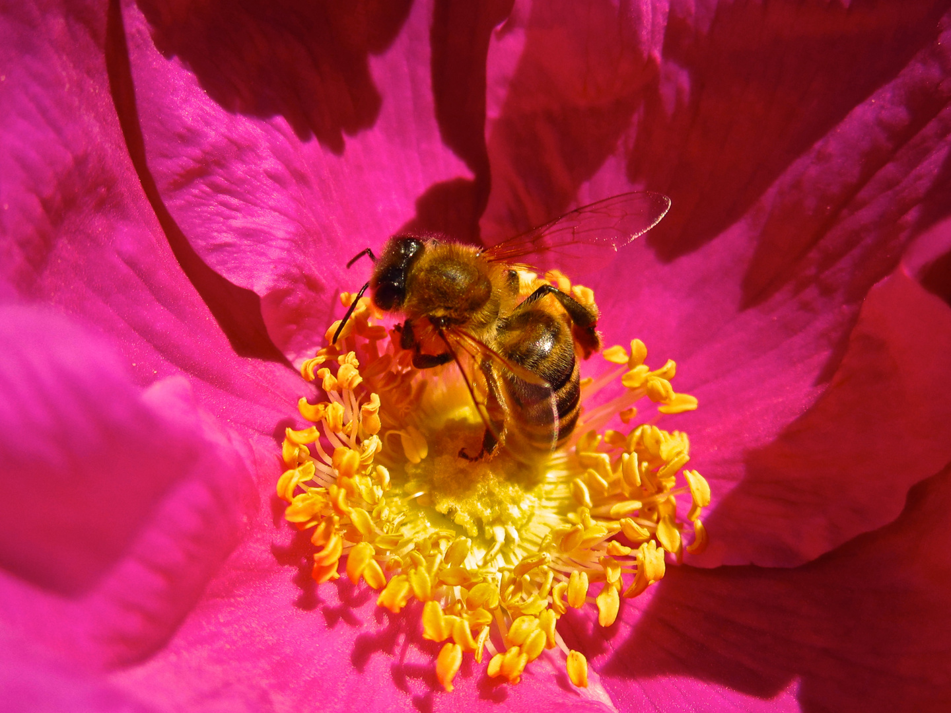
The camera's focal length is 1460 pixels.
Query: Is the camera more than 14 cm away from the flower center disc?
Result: nope
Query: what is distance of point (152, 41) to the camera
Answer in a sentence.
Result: The z-distance from the camera to point (152, 41) is 6.7 cm.
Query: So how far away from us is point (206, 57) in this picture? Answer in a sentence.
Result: From the viewpoint of this photo, point (206, 57) is 6.9 cm away.
